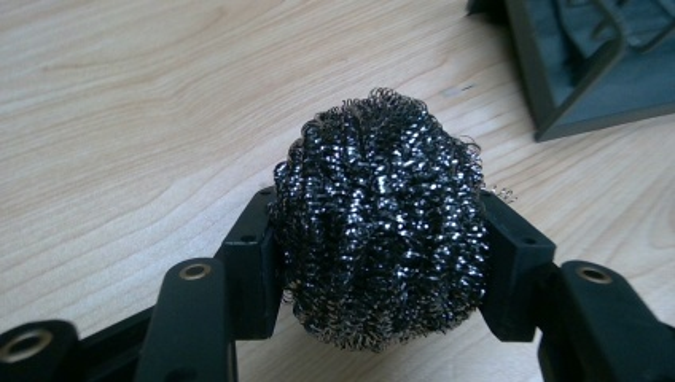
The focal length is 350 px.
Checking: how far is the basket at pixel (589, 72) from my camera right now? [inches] 5.4 inches
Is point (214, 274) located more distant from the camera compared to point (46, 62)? no
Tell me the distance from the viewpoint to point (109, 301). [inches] 5.3 inches
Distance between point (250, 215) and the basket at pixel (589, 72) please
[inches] 5.6 inches
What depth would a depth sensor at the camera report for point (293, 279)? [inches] 3.1 inches
